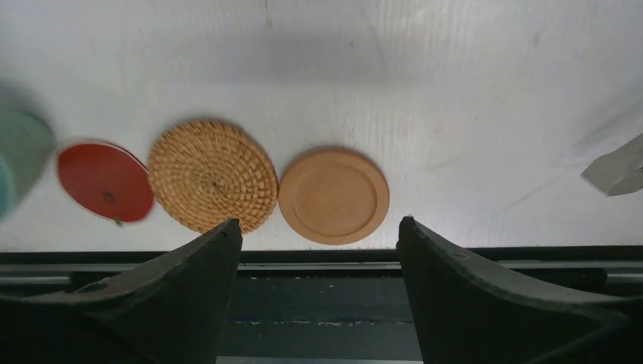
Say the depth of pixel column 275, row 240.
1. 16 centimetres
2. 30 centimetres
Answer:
2
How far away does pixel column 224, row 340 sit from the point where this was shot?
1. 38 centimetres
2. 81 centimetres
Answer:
1
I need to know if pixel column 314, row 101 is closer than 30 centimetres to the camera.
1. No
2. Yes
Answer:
2
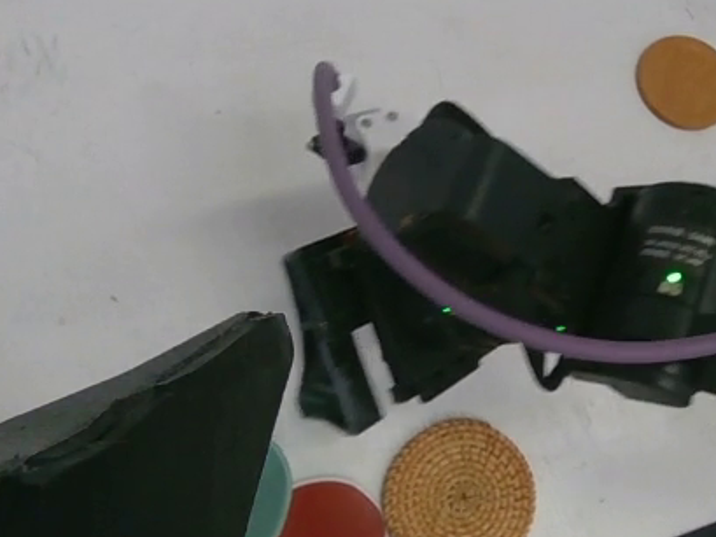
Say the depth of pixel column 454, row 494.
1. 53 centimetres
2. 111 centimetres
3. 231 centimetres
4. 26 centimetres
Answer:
1
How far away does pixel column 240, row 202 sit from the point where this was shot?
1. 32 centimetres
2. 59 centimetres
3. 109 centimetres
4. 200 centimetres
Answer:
2
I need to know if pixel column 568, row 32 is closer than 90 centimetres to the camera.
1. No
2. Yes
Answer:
2
